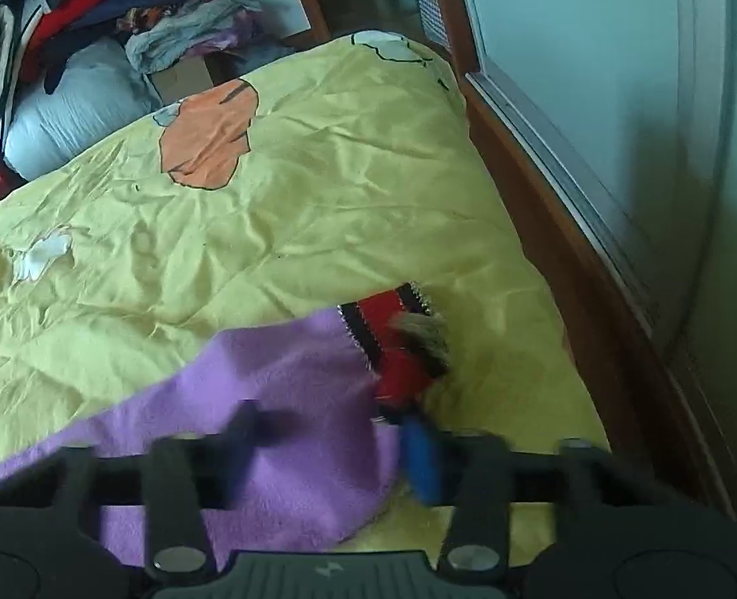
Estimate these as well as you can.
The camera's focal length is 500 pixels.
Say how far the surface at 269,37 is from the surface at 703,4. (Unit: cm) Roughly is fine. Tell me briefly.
The real-world distance between the surface at 269,37 and the surface at 703,4 is approximately 191 cm.

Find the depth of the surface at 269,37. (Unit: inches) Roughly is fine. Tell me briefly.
Measured from the camera, the surface at 269,37 is 73 in away.

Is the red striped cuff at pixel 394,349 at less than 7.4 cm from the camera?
no

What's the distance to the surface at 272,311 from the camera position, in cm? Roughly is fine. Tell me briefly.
The distance between the lens and the surface at 272,311 is 20 cm.

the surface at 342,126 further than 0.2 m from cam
yes

